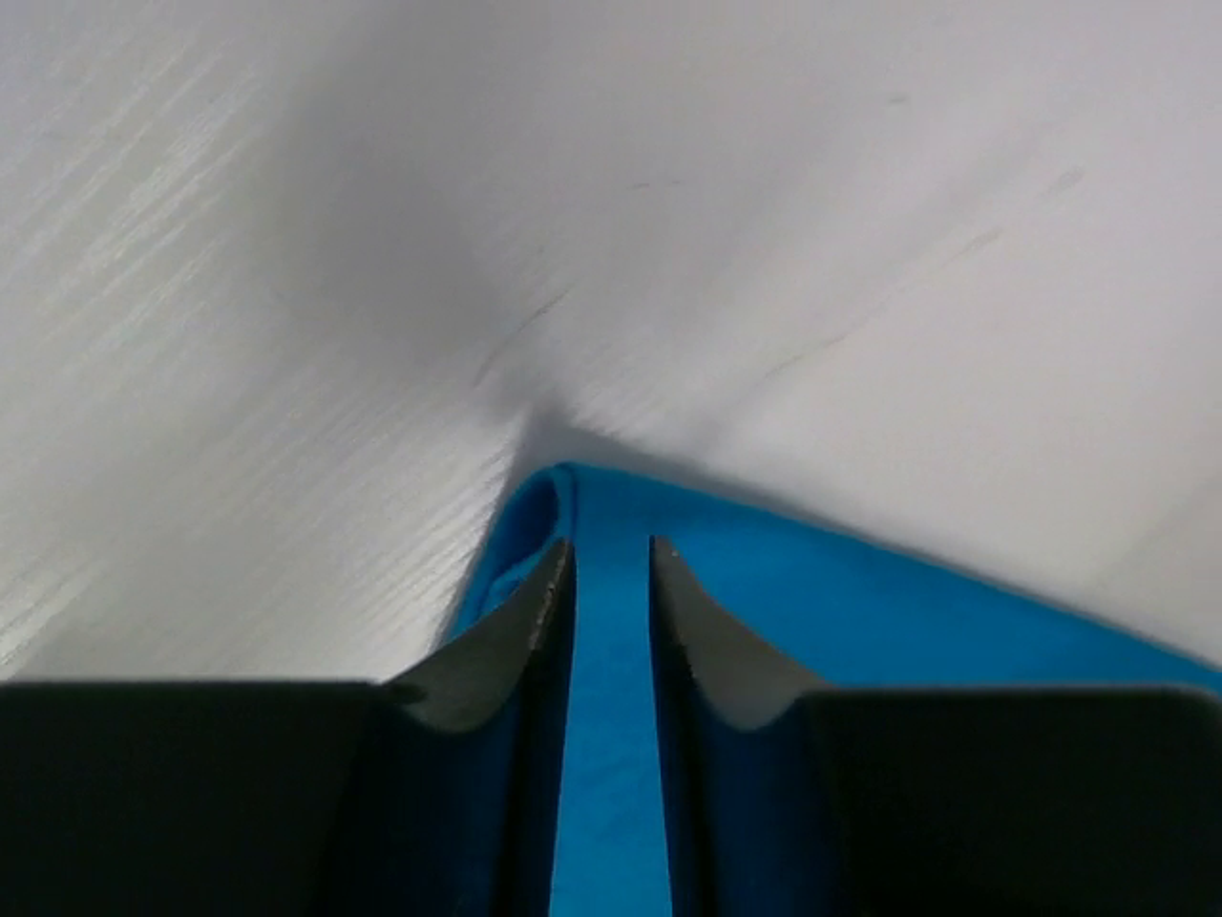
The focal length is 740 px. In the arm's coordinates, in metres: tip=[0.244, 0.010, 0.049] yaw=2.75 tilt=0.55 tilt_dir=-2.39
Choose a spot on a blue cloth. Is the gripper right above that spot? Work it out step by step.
Blue cloth: at (871, 616)
Spot straight below the gripper: (572, 492)
Offset right in the picture ≈ 0.078 m
Offset up in the picture ≈ -0.040 m
Picture right, in the arm's axes = (cos(yaw), sin(yaw)) = (cos(2.75), sin(2.75)) = (-0.924, 0.382)
Picture up, in the arm's axes = (-sin(yaw), cos(yaw)) = (-0.382, -0.924)
Move = offset right * picture right + offset up * picture up = 0.078 * (-0.924, 0.382) + (-0.040) * (-0.382, -0.924) = (-0.057, 0.067) m
New position = tip + move = (0.244, 0.010) + (-0.057, 0.067) = (0.187, 0.077) m
Length of the move = sqrt((-0.057)^2 + 0.067^2) = 0.088 m
Lined up (within 0.02 m)? 0.088 >= 0.02, so no
